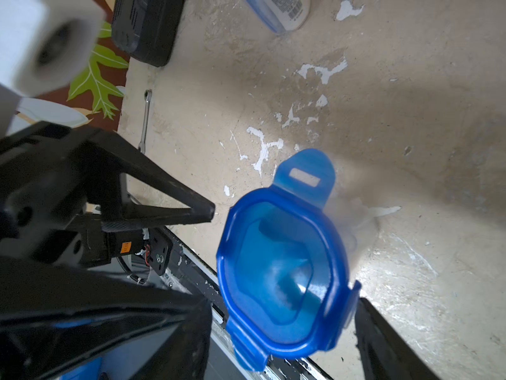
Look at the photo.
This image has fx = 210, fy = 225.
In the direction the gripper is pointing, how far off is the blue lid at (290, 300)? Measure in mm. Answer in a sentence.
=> In the gripper's forward direction, the gap from the tips to the blue lid at (290, 300) measures 14 mm.
